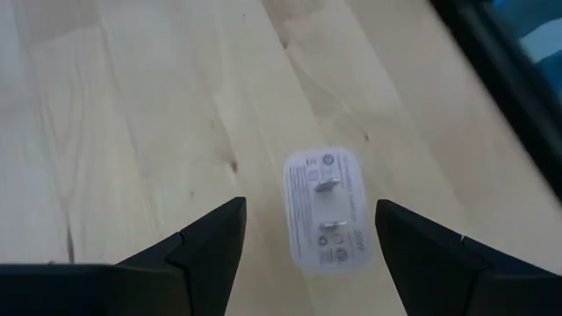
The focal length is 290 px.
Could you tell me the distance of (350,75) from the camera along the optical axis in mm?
161

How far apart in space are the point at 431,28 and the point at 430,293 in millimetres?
158

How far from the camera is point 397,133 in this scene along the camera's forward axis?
0.153 metres

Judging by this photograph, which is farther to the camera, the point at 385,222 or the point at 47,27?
the point at 47,27

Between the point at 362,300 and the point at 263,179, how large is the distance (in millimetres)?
74

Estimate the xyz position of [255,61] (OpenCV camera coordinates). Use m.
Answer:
(-0.016, -0.057, 0.164)

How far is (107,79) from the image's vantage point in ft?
0.530

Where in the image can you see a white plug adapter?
(329, 209)

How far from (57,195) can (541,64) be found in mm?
273

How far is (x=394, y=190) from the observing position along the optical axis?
0.475 feet

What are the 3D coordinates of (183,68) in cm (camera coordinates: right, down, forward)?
(-5.7, -5.4, 16.3)

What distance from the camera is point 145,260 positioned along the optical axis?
0.060 meters

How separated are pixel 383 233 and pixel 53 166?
16.6 cm

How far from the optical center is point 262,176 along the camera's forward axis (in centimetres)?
14.7

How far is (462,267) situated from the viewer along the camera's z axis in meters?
0.061

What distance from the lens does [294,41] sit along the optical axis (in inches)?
6.59

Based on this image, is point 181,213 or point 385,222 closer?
point 385,222

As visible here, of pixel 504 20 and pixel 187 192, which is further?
pixel 504 20
